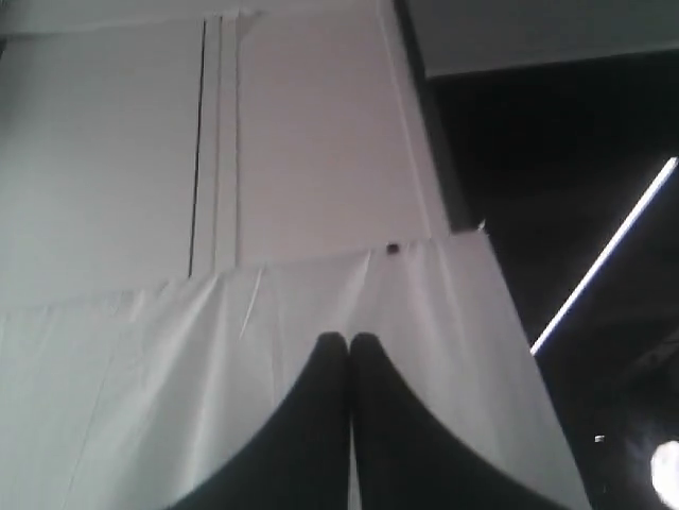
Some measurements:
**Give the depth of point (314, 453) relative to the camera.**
Roughly 0.072m.

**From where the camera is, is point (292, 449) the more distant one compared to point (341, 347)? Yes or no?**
No.

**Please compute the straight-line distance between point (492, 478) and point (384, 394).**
Roughly 0.026m.

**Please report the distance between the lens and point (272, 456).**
Roughly 0.071m.

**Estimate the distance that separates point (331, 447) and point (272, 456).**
Roughly 0.013m.

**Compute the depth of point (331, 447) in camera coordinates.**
Roughly 0.081m.

